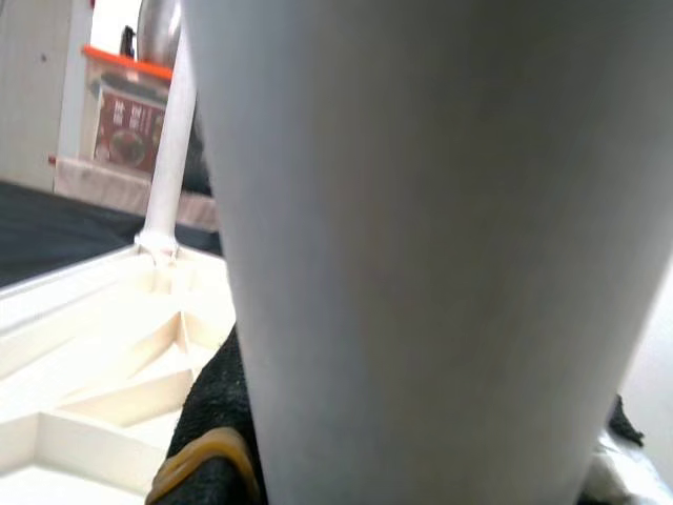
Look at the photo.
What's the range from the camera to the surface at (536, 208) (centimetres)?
Its depth is about 4.4 cm.
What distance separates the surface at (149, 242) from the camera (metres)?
About 0.549 m.
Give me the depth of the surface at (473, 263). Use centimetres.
The surface at (473, 263) sits about 4.6 cm away.
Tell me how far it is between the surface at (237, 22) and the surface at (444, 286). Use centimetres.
Around 3.6 cm.
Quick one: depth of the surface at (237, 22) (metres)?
Somewhere near 0.046 m.
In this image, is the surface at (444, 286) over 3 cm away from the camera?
yep
